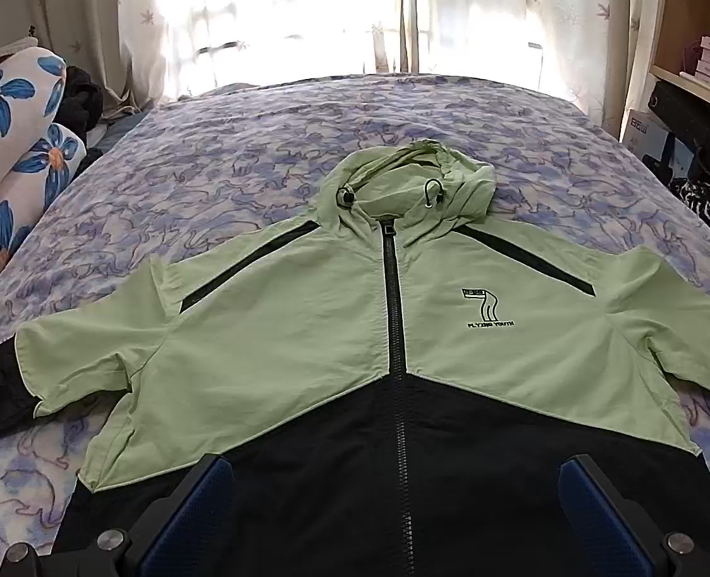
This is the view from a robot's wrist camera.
Guess how far pixel (x=236, y=96) is from the lens.
approx. 45.6 inches
pixel (x=636, y=540) further than 0.98 inches from cam
Yes or no?
yes
Can you tell how far pixel (x=655, y=66) is from the camera?
approx. 34.1 inches
Along the viewing direction, how far away is pixel (x=364, y=43)?
approx. 48.0 inches
Guess how far pixel (x=214, y=437) is from the lens.
approx. 11.6 inches
What's the distance to pixel (x=332, y=258) from the camera position?
approx. 18.4 inches
